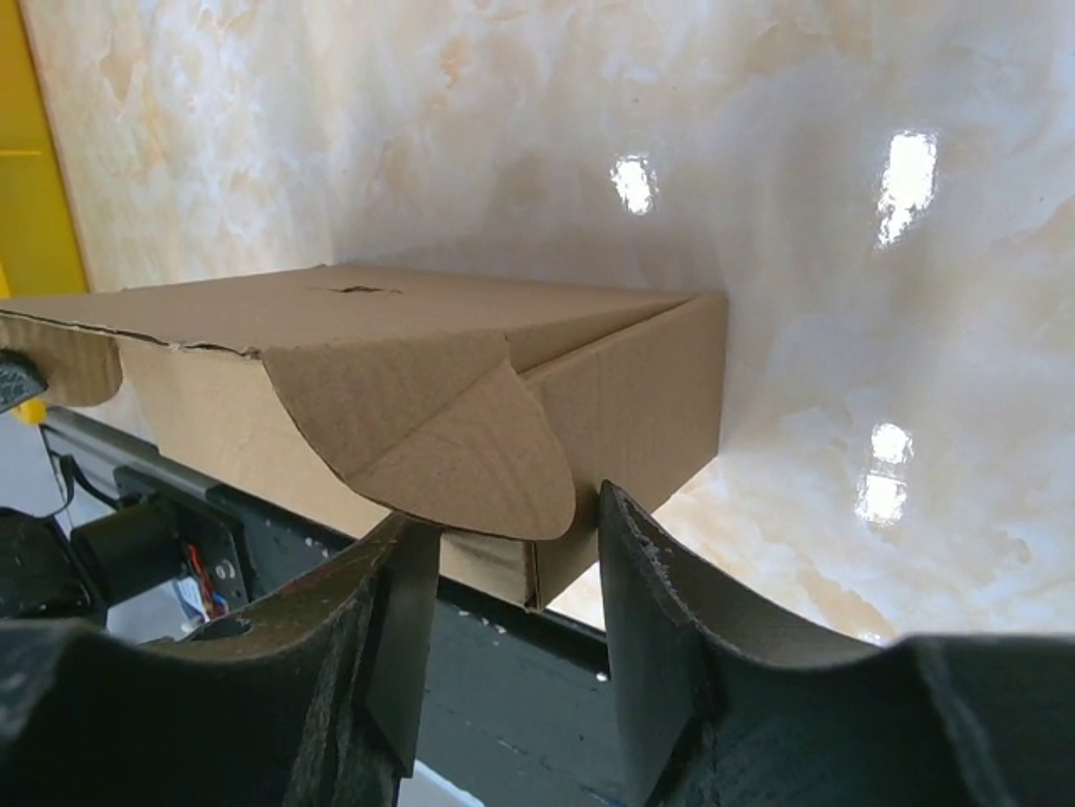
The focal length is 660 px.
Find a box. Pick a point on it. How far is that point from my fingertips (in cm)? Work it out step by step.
Where the fingertips would meet: pixel (520, 498), depth ≈ 14.9 cm
Box: pixel (472, 404), depth ≈ 12.1 cm
Forward = object depth - fingertip depth = 12.1 - 14.9 = -2.8 cm
Right of the fingertips ≈ -0.8 cm
Down from the fingertips ≈ -2.1 cm
Total distance = sqrt(forward^2 + right^2 + down^2) = sqrt((-2.8)^2 + (-0.8)^2 + (-2.1)^2) = 3.6 cm
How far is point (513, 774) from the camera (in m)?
0.32
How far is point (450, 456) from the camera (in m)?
0.12
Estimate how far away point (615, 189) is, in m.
0.20
